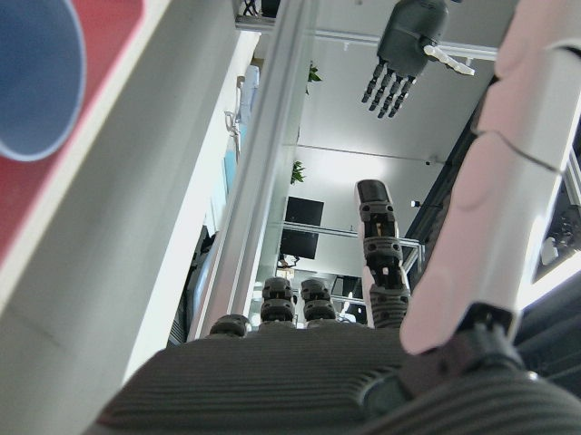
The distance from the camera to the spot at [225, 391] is 76 mm.
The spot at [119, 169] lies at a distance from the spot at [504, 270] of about 524 mm.
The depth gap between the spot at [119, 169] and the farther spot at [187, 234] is 339 mm.
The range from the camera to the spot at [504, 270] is 70 mm.
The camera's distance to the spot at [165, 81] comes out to 636 mm.
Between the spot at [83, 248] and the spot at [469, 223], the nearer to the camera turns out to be the spot at [469, 223].
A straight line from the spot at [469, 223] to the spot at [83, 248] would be 470 mm long.
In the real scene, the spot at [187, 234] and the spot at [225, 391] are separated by 813 mm, point to point.
